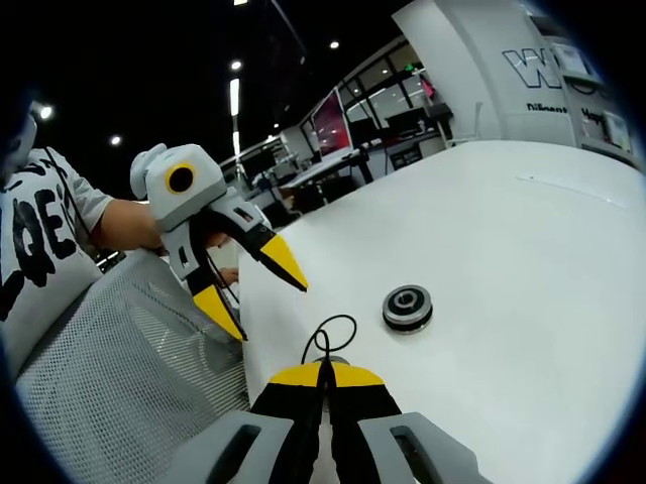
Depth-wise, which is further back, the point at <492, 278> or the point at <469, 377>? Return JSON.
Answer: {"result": "point at <492, 278>"}
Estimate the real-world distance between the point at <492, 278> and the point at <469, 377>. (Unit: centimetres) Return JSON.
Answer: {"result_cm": 10.1}
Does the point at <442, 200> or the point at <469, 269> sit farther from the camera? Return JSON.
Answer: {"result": "point at <442, 200>"}
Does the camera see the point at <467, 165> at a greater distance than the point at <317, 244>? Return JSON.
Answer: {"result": true}
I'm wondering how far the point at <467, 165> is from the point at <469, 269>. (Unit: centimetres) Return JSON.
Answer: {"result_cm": 45.8}
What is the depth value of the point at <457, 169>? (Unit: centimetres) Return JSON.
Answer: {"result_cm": 46.0}
